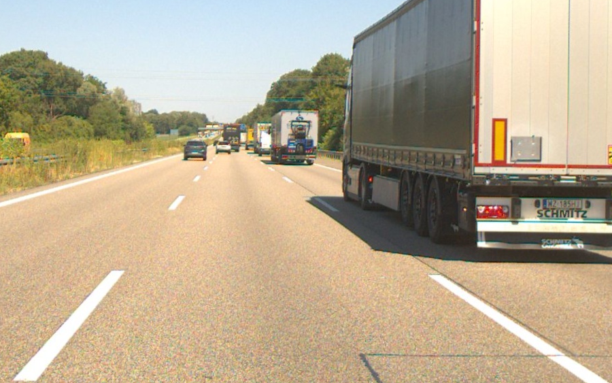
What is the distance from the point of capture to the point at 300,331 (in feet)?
30.0

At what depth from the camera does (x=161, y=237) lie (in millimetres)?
17873

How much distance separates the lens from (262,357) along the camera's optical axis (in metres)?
8.10

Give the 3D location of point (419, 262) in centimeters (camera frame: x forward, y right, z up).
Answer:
(1484, 152, -90)

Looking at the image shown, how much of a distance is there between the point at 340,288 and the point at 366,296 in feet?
1.95

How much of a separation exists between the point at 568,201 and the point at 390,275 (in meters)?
4.58

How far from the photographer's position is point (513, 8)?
13.4 m

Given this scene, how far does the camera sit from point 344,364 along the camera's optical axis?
787 cm

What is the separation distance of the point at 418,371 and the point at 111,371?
211cm

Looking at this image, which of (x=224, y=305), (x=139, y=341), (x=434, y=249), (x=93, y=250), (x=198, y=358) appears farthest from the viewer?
(x=434, y=249)

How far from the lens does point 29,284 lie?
38.9 ft

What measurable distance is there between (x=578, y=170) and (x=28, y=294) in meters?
6.71

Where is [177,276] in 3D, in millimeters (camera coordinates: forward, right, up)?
(12830, -1506, -945)

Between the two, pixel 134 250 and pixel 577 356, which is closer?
pixel 577 356

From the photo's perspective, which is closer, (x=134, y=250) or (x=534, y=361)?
(x=534, y=361)

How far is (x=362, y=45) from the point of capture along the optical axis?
26.7 metres

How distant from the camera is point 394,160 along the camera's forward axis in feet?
70.6

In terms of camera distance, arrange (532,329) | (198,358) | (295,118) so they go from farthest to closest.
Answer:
1. (295,118)
2. (532,329)
3. (198,358)

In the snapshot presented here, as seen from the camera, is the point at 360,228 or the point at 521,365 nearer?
the point at 521,365

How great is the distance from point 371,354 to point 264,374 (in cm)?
106

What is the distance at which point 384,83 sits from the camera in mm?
23119

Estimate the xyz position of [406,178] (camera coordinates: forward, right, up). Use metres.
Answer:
(23.34, 2.12, 0.27)

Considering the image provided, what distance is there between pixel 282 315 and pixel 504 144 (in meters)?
4.54
